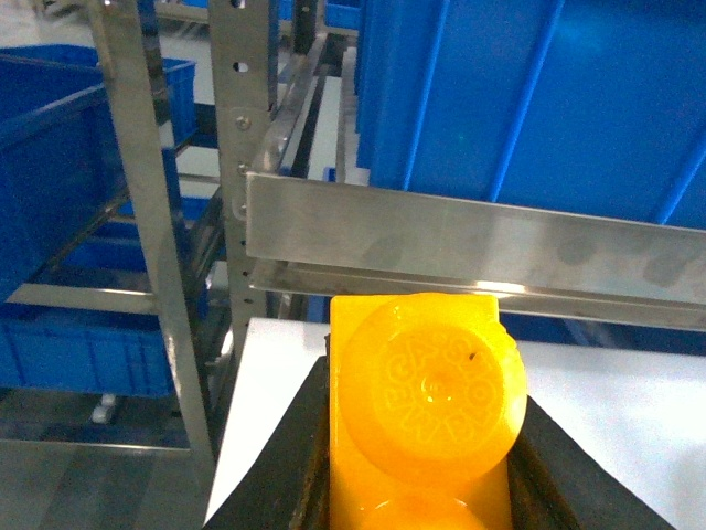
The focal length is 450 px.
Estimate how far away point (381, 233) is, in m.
0.339
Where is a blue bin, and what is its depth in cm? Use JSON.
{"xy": [543, 104], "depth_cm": 29.1}
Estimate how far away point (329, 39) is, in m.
0.951
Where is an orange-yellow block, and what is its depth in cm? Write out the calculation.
Location: (430, 381)
Opposite edges: (330, 411), (524, 411)
Span in pixels = 524 - 330 = 194 px
True span ~ 3.1 cm
Distance = focal length * true span / span in pixels = 450 * 3.1 / 194 = 7.2 cm
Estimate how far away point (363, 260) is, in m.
0.352
